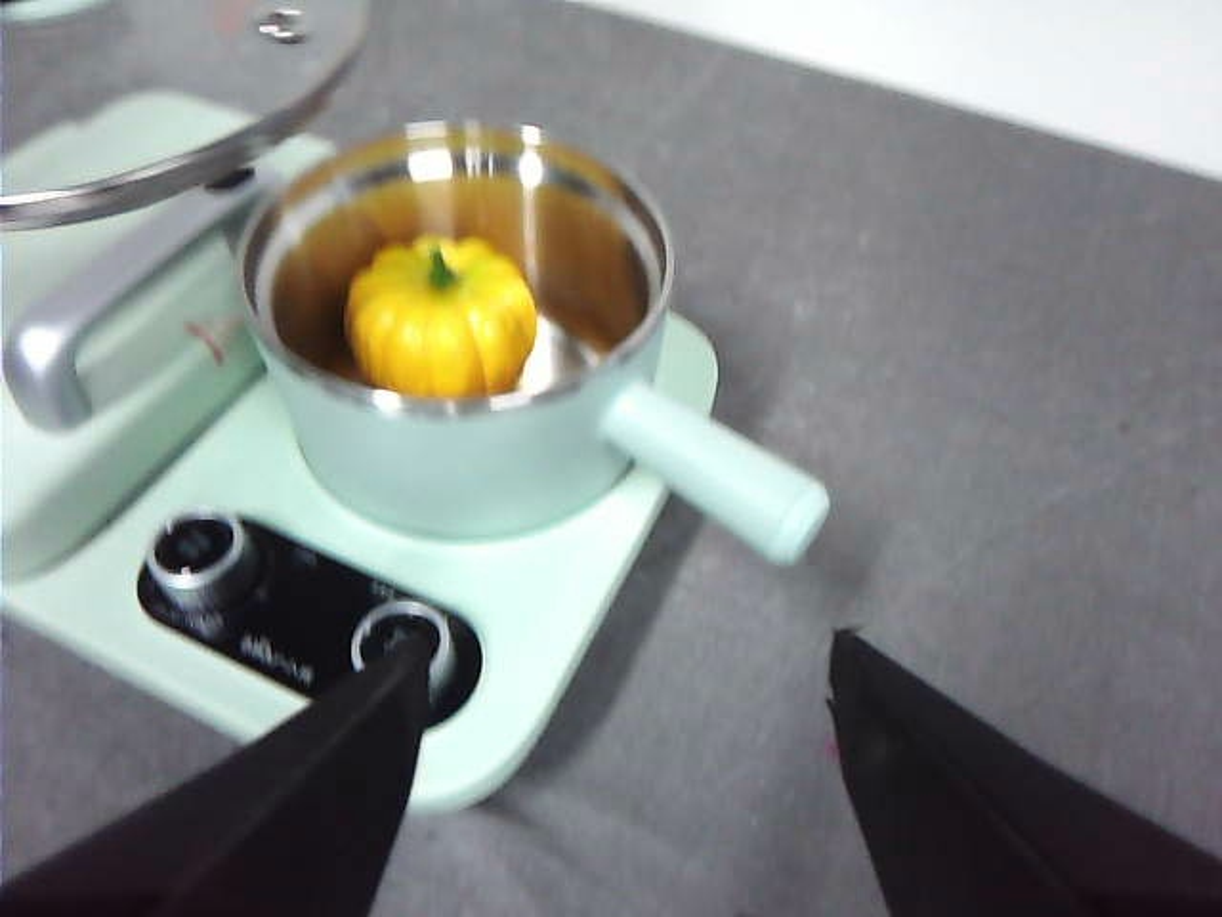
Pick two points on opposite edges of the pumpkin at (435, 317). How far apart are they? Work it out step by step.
Physical size ≈ 7.7 cm
Endpoints: (346, 317), (537, 317)
Apparent size = 537 - 346 = 191 px
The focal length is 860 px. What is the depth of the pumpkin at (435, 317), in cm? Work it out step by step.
Distance from the camera = focal length * physical size / apparent size = 860 * 7.7 / 191 = 34.7 cm
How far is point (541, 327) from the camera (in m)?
0.382
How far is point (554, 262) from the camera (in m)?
0.377
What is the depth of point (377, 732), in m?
0.101
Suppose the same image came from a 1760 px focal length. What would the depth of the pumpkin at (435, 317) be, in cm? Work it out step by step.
Distance from the camera = focal length * physical size / apparent size = 1760 * 7.7 / 191 = 71.0 cm
